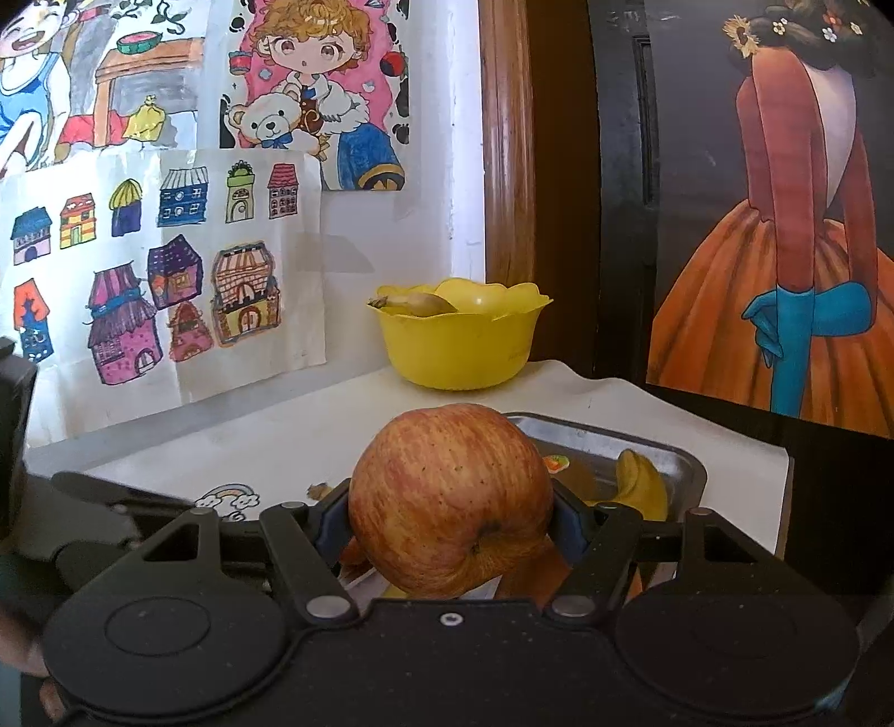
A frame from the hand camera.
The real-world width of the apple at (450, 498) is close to 5.4 cm.
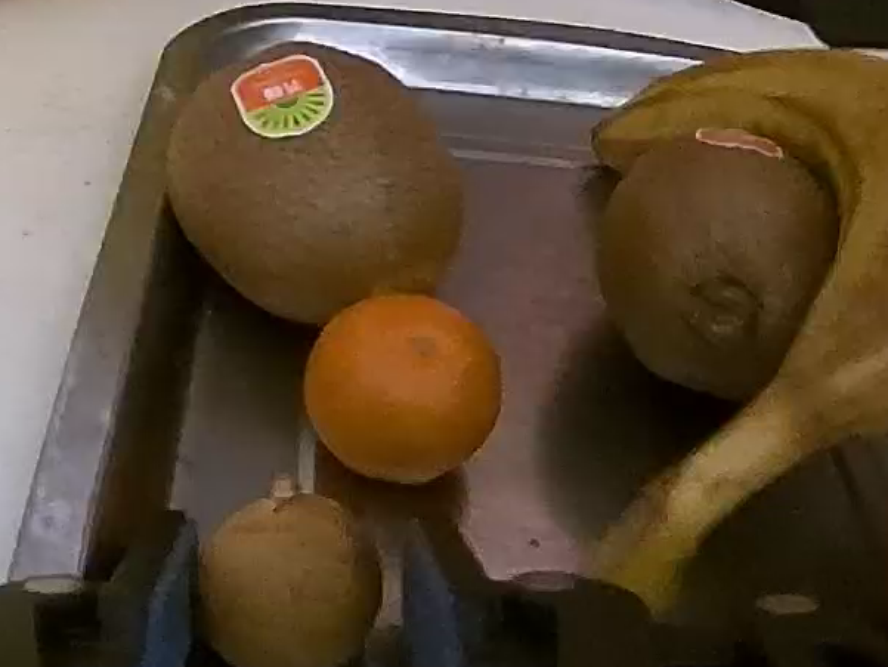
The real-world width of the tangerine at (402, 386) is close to 3.4 cm.
